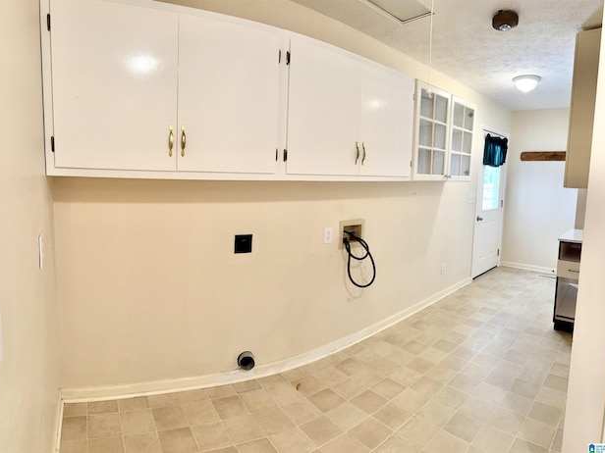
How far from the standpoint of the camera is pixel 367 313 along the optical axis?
10.5 feet

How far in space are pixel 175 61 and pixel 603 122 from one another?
184cm

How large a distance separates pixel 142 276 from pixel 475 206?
14.6 feet

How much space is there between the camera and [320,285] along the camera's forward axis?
9.07 feet

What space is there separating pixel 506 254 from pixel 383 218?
396 cm

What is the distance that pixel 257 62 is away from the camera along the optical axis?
1.94m

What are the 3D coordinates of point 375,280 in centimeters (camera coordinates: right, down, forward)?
(67, 50, 325)

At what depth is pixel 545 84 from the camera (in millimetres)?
4197

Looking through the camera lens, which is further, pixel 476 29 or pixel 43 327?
pixel 476 29

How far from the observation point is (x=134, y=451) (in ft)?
5.68

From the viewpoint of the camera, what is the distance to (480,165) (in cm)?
496

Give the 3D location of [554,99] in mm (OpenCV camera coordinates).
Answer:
(3508, -1772, 4947)

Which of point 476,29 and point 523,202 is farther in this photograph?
point 523,202

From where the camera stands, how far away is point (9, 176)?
0.93 m

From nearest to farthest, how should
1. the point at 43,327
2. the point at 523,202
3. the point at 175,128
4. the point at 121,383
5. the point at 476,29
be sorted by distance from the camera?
the point at 43,327 < the point at 175,128 < the point at 121,383 < the point at 476,29 < the point at 523,202

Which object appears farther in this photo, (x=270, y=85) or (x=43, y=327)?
(x=270, y=85)

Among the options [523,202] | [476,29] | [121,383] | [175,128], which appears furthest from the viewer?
[523,202]

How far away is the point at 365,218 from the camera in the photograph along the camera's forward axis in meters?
3.07

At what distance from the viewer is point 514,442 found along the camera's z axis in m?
1.95

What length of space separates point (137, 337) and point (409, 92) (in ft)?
8.84

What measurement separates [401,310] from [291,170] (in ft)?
7.20

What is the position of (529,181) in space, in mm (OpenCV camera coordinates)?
(3688, -725, 5757)

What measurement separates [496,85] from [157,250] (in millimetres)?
4337
